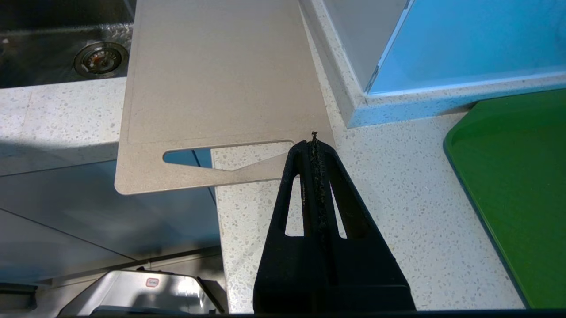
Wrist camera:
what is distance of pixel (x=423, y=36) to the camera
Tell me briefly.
Looks like 242mm.
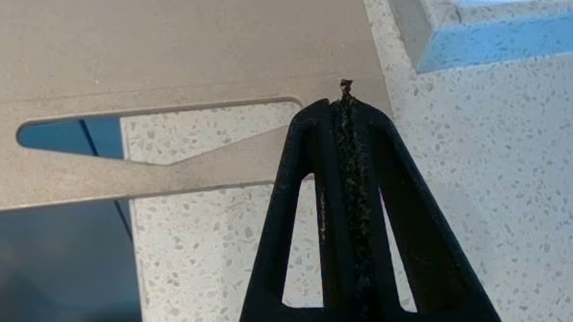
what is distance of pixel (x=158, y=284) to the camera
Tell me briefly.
Looks like 279mm.
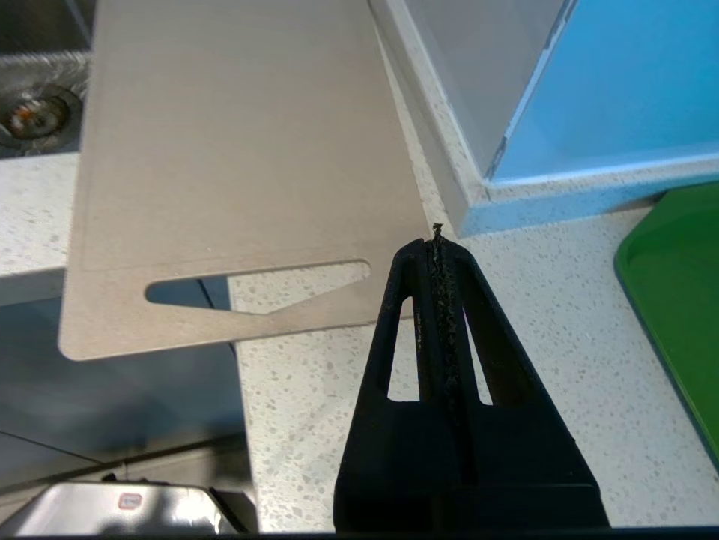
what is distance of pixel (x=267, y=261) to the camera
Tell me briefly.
Looks like 317mm.
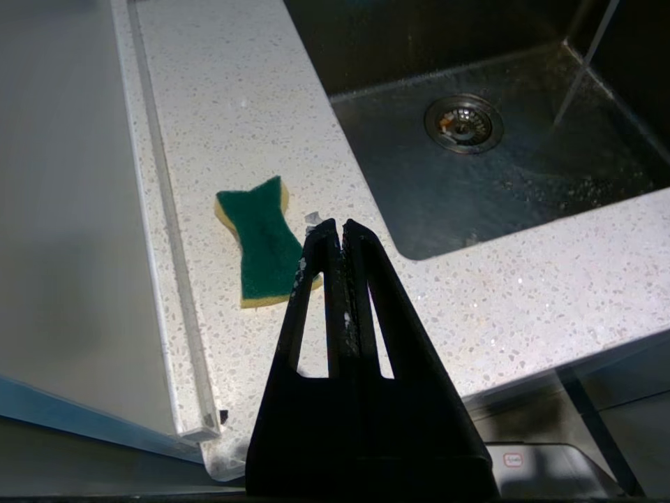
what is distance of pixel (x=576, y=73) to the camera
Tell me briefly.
Looks like 789mm.
